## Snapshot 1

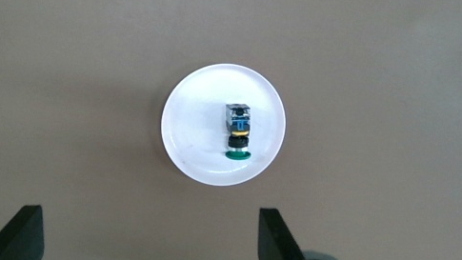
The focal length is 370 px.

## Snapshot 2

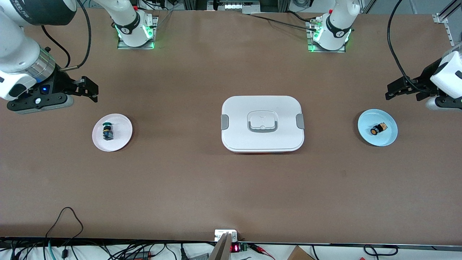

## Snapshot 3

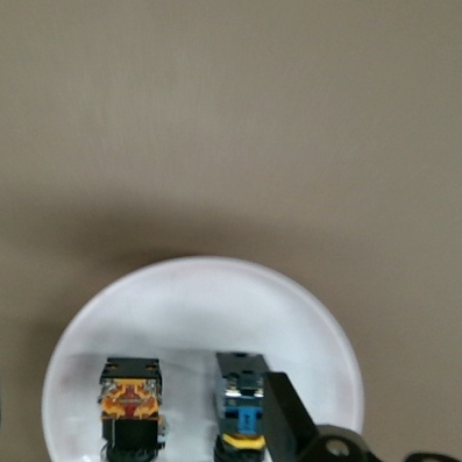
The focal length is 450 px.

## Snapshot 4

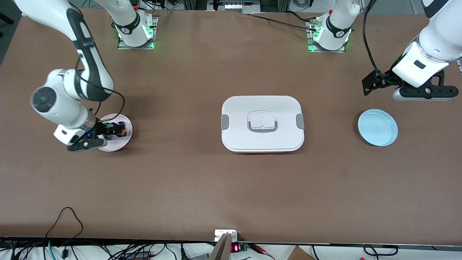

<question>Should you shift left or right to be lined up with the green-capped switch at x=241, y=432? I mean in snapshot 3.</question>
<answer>right</answer>
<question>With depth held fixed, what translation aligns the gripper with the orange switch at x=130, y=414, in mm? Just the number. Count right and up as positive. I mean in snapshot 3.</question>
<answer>[-7, -55]</answer>
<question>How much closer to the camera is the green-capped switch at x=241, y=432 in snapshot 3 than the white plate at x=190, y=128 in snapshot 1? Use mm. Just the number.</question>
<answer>309</answer>
